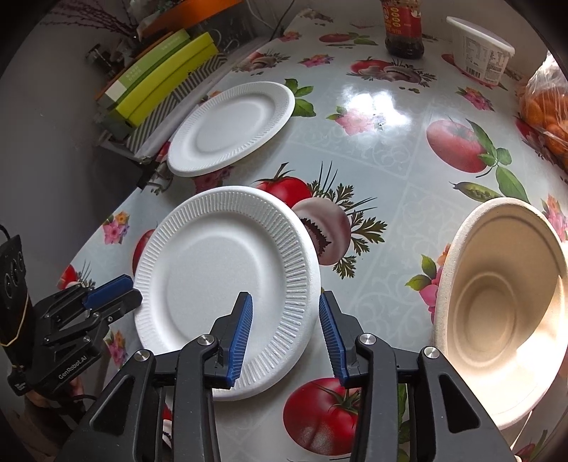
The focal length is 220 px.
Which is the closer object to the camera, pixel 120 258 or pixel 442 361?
pixel 442 361

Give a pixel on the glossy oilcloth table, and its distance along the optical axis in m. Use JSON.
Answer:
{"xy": [383, 149], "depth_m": 0.167}

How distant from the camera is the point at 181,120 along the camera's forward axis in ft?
1.154

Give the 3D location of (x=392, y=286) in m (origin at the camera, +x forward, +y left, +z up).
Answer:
(0.131, -0.073, -0.029)

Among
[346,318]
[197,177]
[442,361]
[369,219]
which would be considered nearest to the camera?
[442,361]

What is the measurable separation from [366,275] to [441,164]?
121 millimetres

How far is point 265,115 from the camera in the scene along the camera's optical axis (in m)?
0.228

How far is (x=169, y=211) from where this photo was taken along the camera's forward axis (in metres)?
0.233

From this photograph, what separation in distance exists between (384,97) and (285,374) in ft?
0.916

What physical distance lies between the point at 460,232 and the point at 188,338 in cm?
20.0

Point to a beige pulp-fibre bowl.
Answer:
(504, 313)

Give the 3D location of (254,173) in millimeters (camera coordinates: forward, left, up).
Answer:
(204, 28, 66)

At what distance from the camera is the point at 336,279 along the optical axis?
0.146 m

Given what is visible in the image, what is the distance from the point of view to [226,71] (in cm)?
37.0

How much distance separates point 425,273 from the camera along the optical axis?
0.125 meters

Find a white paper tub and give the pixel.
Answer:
[479,50]

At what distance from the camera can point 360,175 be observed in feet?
0.544

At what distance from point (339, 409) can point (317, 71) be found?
38.1cm

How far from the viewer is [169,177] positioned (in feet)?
0.847

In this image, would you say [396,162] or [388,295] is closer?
[388,295]
